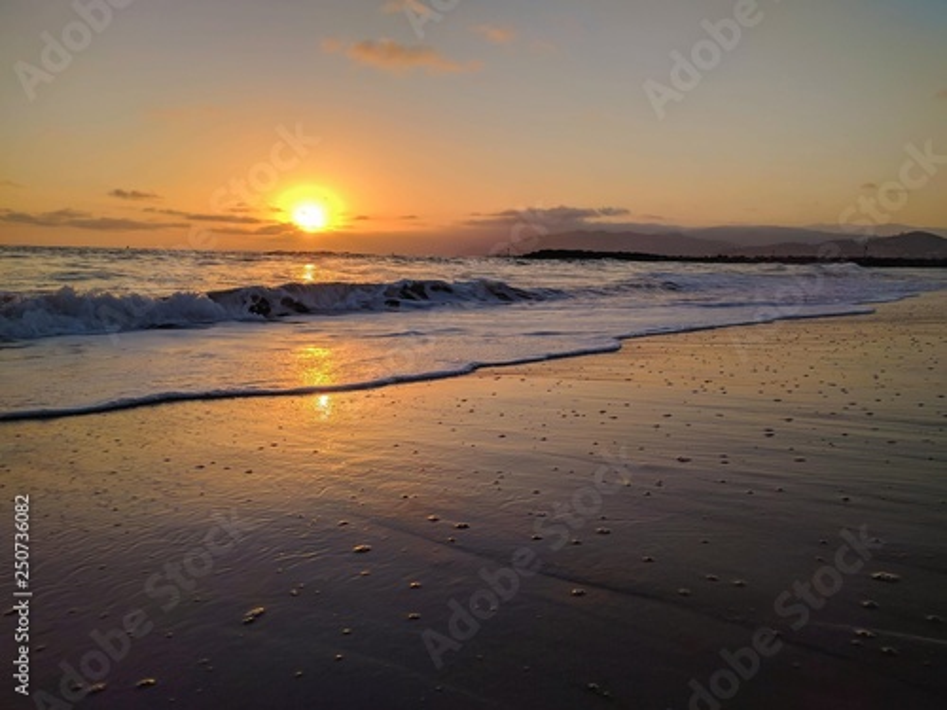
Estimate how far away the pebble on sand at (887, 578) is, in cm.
361.9
